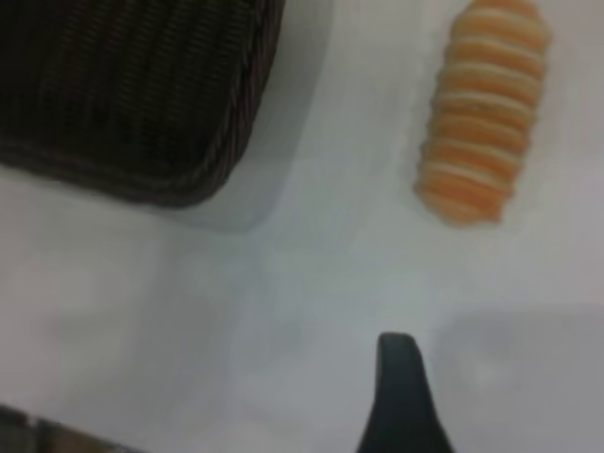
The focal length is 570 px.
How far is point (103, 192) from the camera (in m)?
0.333
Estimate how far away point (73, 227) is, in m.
0.432
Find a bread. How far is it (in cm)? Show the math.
Position in the image: (482, 109)
Edges: (432, 97), (534, 122)
Span in the image = √((534 − 432)² + (122 − 97)²) = 105 px
Physical span ≈ 6.3 cm
Distance from the camera = focal length × physical span / span in the image = 570 × 6.3 / 105 = 34.2 cm
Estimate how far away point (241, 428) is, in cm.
37.8
